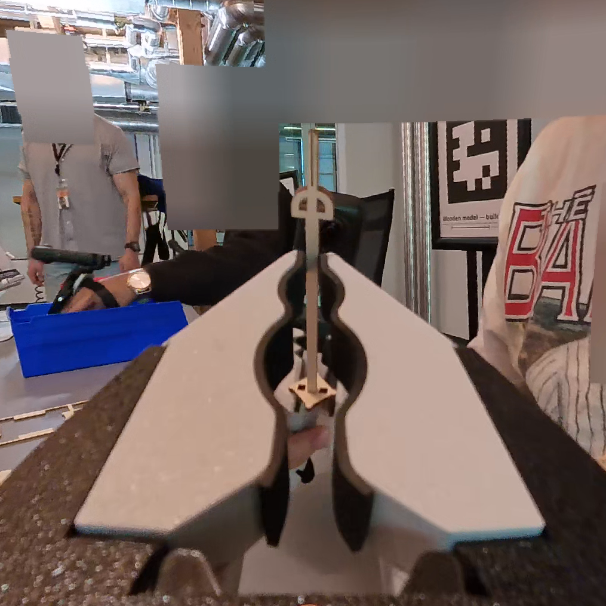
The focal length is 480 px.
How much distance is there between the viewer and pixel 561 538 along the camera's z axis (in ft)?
0.205

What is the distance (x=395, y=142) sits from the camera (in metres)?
4.306

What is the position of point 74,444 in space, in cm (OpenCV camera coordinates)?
(-3.6, 2.2, 7.7)

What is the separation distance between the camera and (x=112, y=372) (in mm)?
802

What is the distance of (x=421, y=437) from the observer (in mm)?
77

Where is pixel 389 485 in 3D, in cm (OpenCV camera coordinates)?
(1.3, 2.6, 6.9)

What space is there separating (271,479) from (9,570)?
0.034 m

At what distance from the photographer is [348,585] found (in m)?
0.280

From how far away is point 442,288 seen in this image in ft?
13.580

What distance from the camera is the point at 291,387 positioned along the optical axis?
0.203 m

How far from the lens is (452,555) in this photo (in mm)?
62

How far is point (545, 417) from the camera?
0.080m

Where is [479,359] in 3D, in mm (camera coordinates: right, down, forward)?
(35, 11, 93)
